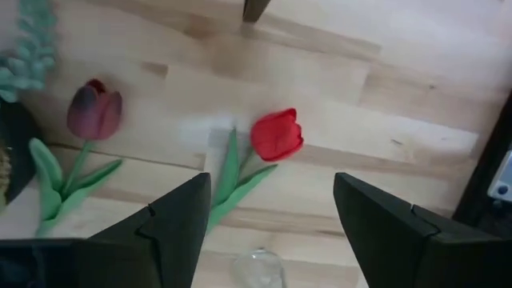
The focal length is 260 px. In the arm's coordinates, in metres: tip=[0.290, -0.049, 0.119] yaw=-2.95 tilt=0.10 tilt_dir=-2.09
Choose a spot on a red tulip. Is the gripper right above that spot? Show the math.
Red tulip: pixel (276, 136)
Going straight down, the gripper lands at: (257, 124)
Error right in the image ≈ 0.014 m
Error up in the image ≈ -0.007 m
Image right, in the arm's axes = (cos(yaw), sin(yaw)) = (cos(-2.95), sin(-2.95)) = (-0.982, -0.190)
Image up, in the arm's axes = (-sin(yaw), cos(yaw)) = (0.190, -0.982)
Move = error right * image right + error up * image up = 0.014 * (-0.982, -0.190) + (-0.007) * (0.190, -0.982) = (-0.015, 0.004) m
New position = tip + move = (0.290, -0.049) + (-0.015, 0.004) = (0.275, -0.045) m
Length of the move = sqrt((-0.015)^2 + 0.004^2) = 0.016 m
Lined up (within 0.02 m)? 0.016 < 0.02, so yes
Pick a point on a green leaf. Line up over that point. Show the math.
Green leaf: pixel (228, 178)
Going straight down, the gripper lands at: (257, 124)
Error right in the image ≈ -0.027 m
Error up in the image ≈ -0.053 m
Image right, in the arm's axes = (cos(yaw), sin(yaw)) = (cos(-2.95), sin(-2.95)) = (-0.982, -0.190)
Image up, in the arm's axes = (-sin(yaw), cos(yaw)) = (0.190, -0.982)
Move = error right * image right + error up * image up = -0.027 * (-0.982, -0.190) + (-0.053) * (0.190, -0.982) = (0.016, 0.057) m
New position = tip + move = (0.290, -0.049) + (0.016, 0.057) = (0.306, 0.008) m
Length of the move = sqrt(0.016^2 + 0.057^2) = 0.059 m
Already lined up (within 0.02 m)? 0.059 >= 0.02, so no
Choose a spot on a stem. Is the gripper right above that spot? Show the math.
Stem: pixel (86, 147)
Going straight down, the gripper lands at: (257, 124)
Error right in the image ≈ -0.150 m
Error up in the image ≈ -0.019 m
Image right, in the arm's axes = (cos(yaw), sin(yaw)) = (cos(-2.95), sin(-2.95)) = (-0.982, -0.190)
Image up, in the arm's axes = (-sin(yaw), cos(yaw)) = (0.190, -0.982)
Move = error right * image right + error up * image up = -0.150 * (-0.982, -0.190) + (-0.019) * (0.190, -0.982) = (0.144, 0.047) m
New position = tip + move = (0.290, -0.049) + (0.144, 0.047) = (0.434, -0.002) m
Length of the move = sqrt(0.144^2 + 0.047^2) = 0.151 m
Lined up (within 0.02 m)? 0.151 >= 0.02, so no
